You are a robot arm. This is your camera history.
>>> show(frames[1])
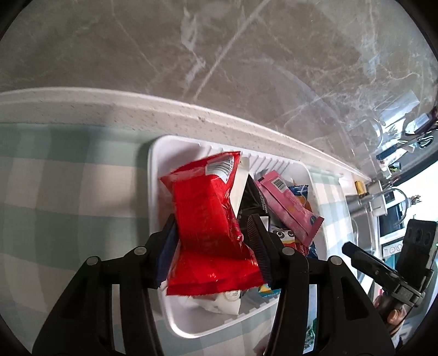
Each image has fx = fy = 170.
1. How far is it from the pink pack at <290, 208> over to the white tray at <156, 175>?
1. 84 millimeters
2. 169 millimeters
2. 169 millimeters
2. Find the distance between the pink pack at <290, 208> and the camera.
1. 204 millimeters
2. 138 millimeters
1. 204 millimeters
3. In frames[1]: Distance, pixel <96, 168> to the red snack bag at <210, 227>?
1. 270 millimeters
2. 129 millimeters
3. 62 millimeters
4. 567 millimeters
2. 129 millimeters
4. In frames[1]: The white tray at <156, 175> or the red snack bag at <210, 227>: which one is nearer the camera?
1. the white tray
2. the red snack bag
2. the red snack bag
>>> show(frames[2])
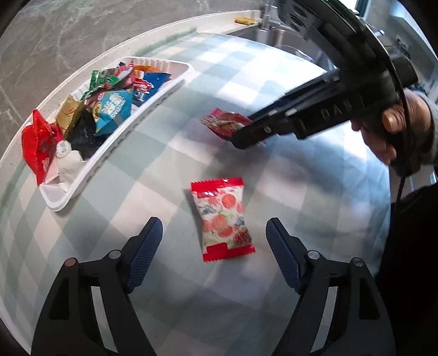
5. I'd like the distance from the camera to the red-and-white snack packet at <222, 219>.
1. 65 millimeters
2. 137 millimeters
2. 137 millimeters
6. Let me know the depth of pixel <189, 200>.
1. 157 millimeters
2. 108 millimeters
1. 157 millimeters
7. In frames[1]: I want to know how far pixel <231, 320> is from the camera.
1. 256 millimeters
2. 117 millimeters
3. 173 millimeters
2. 117 millimeters
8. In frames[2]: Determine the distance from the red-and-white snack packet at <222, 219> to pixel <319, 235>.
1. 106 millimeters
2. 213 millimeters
1. 106 millimeters
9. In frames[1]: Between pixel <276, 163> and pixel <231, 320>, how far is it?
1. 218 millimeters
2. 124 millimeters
1. 218 millimeters
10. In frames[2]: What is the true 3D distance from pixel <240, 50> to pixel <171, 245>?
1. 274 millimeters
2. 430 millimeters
2. 430 millimeters
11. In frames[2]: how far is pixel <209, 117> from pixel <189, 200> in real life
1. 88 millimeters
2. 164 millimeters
1. 88 millimeters
